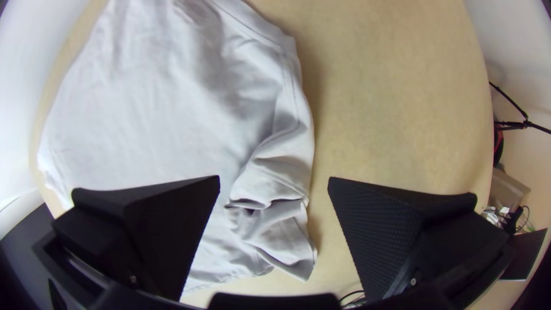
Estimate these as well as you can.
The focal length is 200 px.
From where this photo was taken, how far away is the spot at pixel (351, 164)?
20.8 centimetres

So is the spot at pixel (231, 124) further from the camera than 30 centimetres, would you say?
No

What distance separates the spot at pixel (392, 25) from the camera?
16.9 centimetres

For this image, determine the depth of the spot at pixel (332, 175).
21.2 centimetres

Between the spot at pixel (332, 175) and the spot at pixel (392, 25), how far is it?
18.6 centimetres

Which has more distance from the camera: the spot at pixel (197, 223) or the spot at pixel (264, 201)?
The spot at pixel (264, 201)

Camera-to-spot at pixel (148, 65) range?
18.3 centimetres

